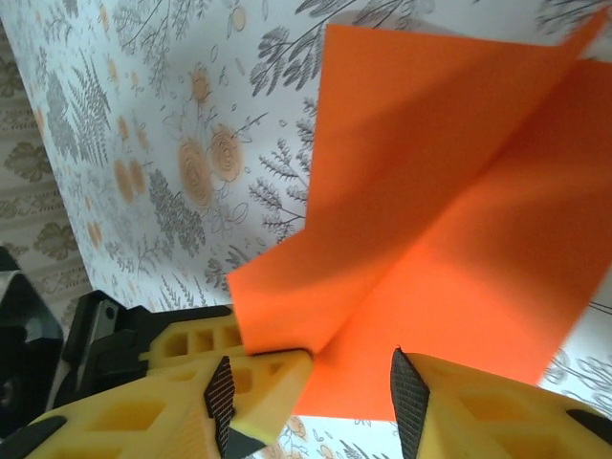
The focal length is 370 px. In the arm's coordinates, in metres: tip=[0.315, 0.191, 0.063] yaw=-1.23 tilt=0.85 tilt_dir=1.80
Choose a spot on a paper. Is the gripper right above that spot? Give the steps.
Paper: pixel (449, 220)
Going straight down, the gripper lands at: (422, 300)
Offset right in the picture ≈ 0.006 m
Offset up in the picture ≈ 0.029 m
Picture right, in the arm's axes = (cos(yaw), sin(yaw)) = (cos(-1.23), sin(-1.23)) = (0.334, -0.942)
Picture up, in the arm's axes = (-sin(yaw), cos(yaw)) = (0.942, 0.334)
Move = offset right × picture right + offset up × picture up = 0.006 × (0.334, -0.942) + 0.029 × (0.942, 0.334) = (0.029, 0.004) m
New position = tip + move = (0.315, 0.191) + (0.029, 0.004) = (0.344, 0.195) m
Length of the move = √(0.029² + 0.004²) = 0.029 m
Lined up (within 0.02 m)? 0.029 ≥ 0.02, so no
